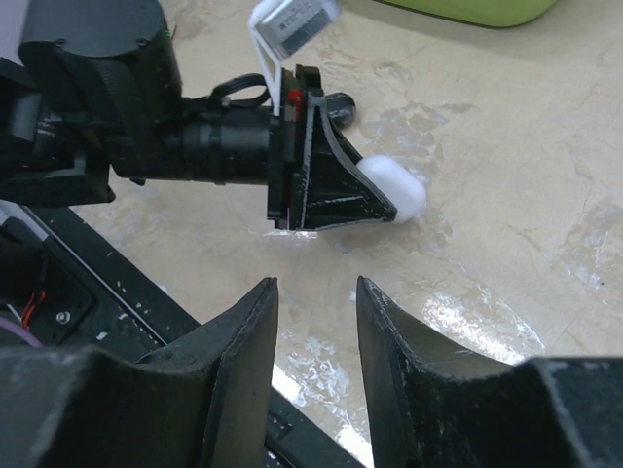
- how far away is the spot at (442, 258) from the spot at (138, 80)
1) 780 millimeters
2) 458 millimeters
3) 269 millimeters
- 3
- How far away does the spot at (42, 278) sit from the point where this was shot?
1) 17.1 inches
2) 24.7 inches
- 1
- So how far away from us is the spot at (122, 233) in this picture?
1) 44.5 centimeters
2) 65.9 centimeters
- 1
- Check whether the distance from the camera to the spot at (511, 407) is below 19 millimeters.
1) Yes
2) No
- 2
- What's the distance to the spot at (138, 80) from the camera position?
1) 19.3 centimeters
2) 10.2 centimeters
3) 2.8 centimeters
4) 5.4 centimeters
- 1
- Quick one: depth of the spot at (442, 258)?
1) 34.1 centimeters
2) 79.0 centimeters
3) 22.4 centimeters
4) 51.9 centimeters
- 1
